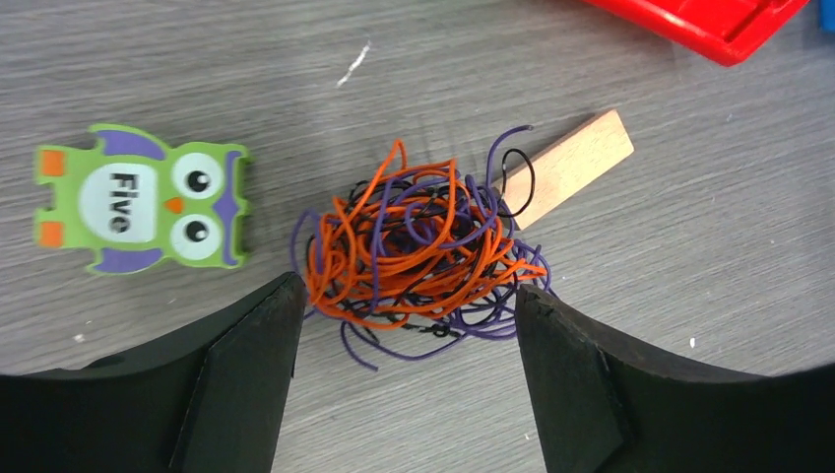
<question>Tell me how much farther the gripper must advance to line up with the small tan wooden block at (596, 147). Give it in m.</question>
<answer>0.084</answer>
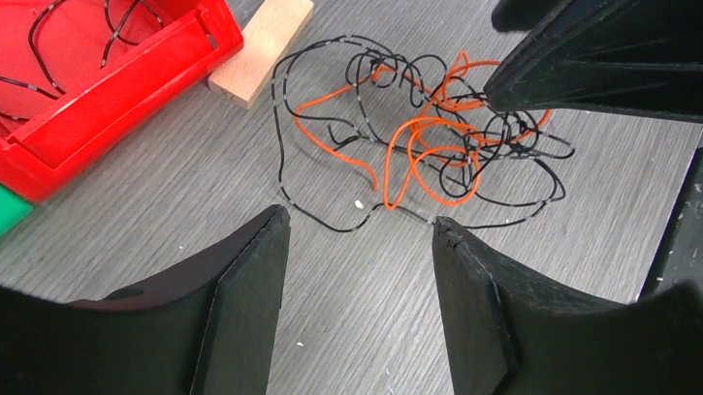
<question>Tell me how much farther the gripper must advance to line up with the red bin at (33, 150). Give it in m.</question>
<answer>0.031</answer>
